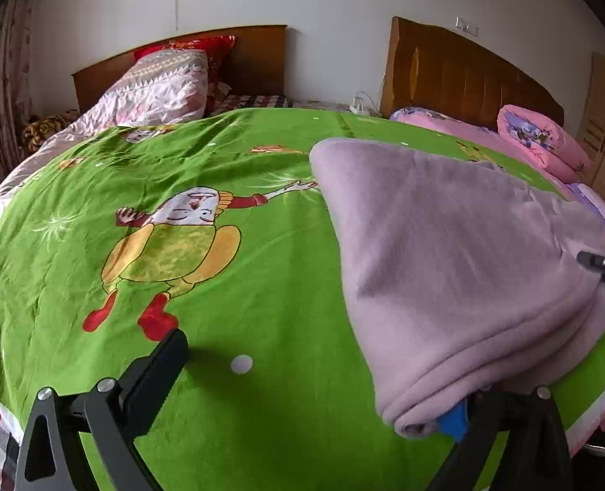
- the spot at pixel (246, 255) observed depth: 158 mm
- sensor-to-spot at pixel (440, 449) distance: 75 mm
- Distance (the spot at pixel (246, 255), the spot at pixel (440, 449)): 152 mm
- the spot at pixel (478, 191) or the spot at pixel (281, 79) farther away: the spot at pixel (281, 79)
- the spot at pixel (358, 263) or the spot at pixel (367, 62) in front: the spot at pixel (358, 263)
